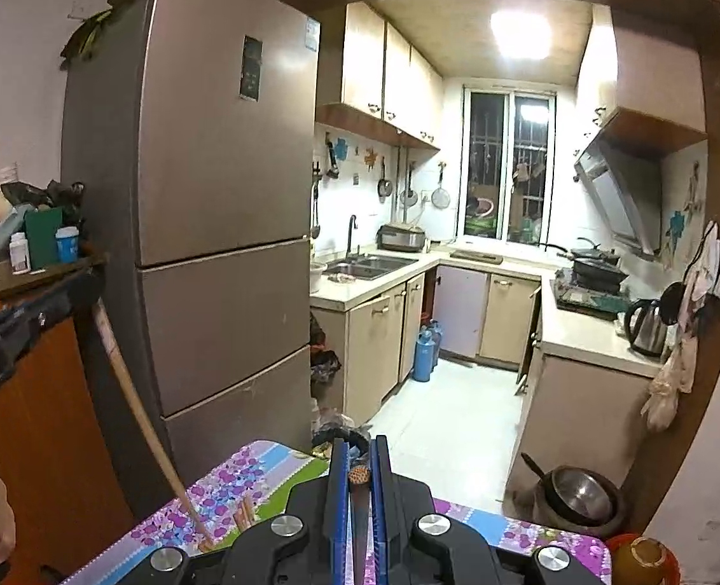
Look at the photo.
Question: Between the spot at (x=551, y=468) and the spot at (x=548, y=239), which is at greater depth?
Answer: The spot at (x=548, y=239).

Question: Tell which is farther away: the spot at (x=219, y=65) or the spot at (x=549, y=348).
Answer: The spot at (x=549, y=348).

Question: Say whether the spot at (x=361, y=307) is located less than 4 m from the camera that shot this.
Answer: Yes.

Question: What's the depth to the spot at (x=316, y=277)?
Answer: Roughly 1.98 m.

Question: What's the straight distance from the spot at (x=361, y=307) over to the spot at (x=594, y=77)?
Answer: Roughly 1.62 m.

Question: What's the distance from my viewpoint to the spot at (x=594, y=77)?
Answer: Roughly 1.43 m.

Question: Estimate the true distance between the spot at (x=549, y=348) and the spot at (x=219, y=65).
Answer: Roughly 1.33 m.

